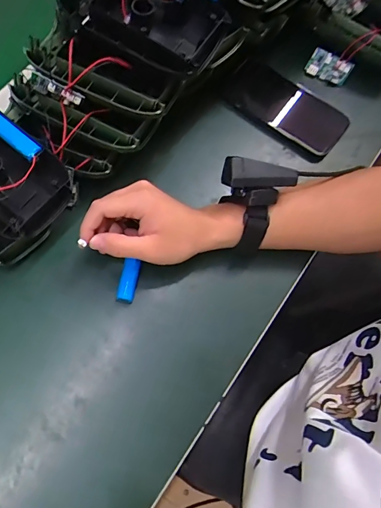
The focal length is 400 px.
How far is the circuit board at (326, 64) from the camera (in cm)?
52.7
